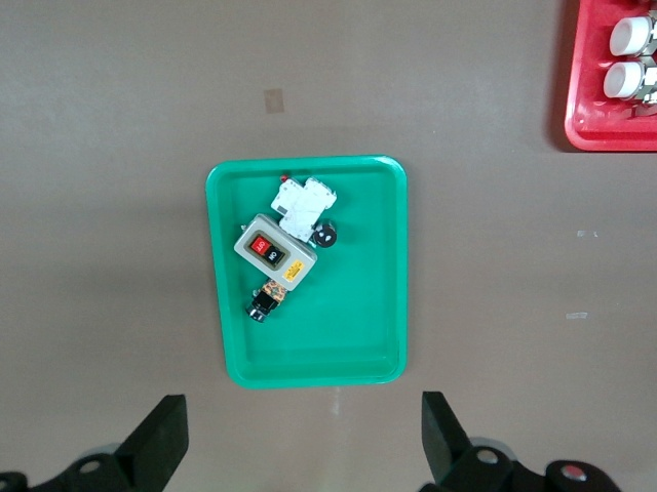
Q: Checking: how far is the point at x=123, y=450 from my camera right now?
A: 11.6 cm
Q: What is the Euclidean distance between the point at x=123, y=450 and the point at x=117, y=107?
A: 52.5 cm
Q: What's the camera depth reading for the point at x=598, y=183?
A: 54.9 cm
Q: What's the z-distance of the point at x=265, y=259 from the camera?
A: 51.8 cm
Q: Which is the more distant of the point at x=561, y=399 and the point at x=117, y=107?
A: the point at x=561, y=399
